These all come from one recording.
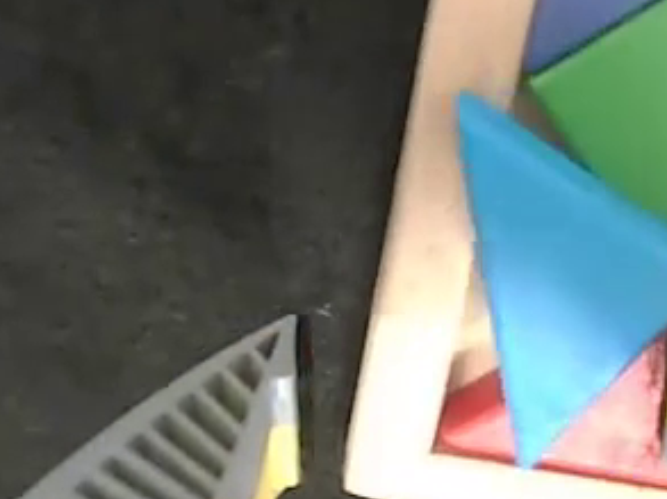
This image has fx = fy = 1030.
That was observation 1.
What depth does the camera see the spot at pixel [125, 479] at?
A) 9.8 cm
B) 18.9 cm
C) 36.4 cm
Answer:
A)
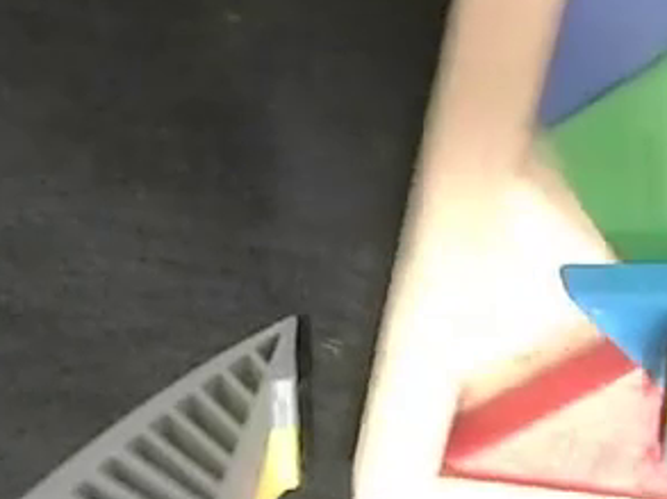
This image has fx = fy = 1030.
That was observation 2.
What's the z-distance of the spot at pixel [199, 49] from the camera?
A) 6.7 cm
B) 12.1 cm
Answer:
B)
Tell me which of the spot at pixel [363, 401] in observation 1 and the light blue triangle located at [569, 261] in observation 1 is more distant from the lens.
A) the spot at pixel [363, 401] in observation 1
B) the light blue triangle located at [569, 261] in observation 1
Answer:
A)
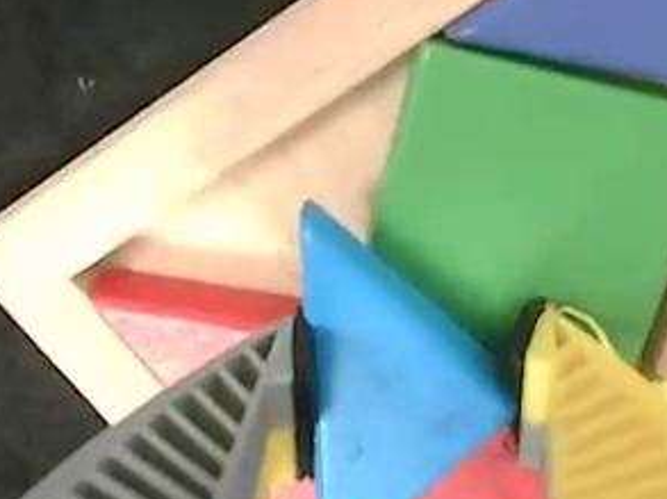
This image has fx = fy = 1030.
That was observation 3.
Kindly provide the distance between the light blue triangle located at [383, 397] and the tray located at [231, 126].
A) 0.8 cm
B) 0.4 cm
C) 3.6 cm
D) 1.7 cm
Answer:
C)
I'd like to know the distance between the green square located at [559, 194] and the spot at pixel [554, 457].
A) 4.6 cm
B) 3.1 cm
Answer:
B)
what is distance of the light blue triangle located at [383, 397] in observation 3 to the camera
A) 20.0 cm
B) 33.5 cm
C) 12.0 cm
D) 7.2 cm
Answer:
C)
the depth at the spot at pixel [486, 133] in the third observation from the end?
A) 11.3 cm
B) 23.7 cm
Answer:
A)
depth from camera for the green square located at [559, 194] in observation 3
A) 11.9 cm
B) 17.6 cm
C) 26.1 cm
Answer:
A)
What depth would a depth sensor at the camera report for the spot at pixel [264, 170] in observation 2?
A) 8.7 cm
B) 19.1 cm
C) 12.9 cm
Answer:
C)
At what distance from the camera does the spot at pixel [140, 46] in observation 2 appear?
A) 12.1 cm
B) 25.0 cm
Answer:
A)
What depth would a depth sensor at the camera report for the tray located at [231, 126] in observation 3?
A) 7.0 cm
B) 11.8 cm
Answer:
B)
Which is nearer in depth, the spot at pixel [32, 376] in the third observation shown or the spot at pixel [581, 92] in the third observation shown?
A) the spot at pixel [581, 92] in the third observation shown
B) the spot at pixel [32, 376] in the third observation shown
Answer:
A)
